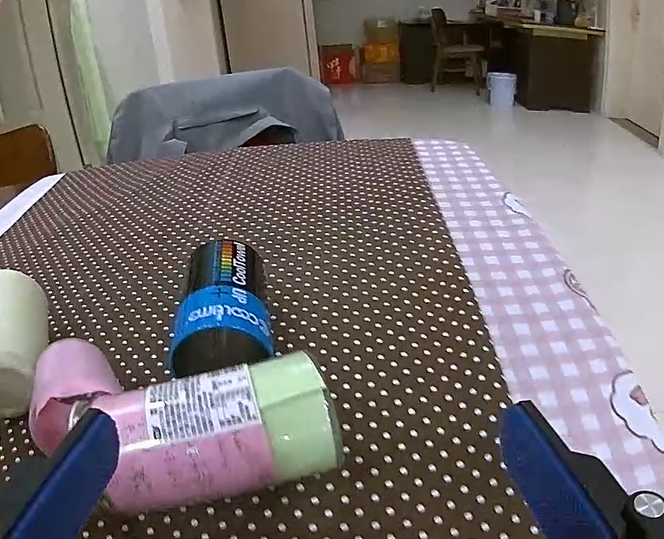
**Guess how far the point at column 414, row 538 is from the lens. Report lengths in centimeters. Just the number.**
21

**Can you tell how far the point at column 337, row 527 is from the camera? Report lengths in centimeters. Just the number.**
22

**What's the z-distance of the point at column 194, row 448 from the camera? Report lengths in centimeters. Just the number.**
20

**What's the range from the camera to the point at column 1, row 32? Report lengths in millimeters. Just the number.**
1741

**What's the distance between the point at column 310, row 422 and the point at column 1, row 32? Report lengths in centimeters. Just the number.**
258

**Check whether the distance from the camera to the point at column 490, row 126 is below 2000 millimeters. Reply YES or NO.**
NO.

